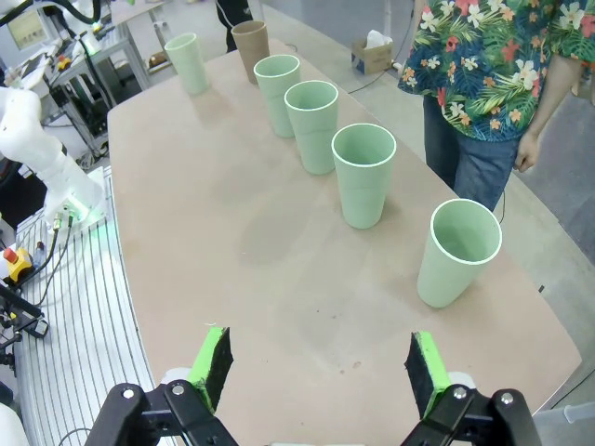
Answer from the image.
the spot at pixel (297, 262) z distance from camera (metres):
0.530
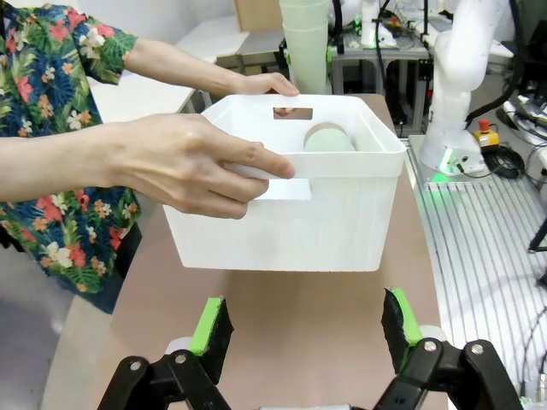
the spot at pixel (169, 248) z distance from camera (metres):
0.628
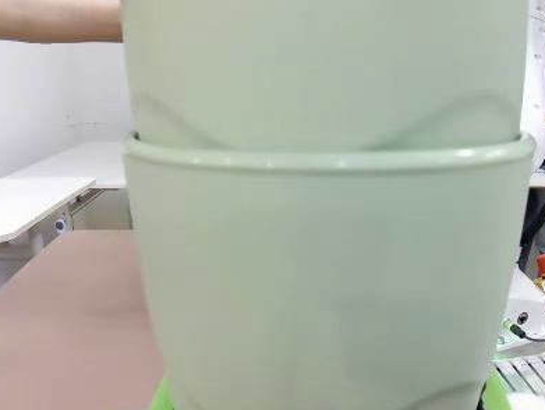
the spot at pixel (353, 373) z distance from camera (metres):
0.076
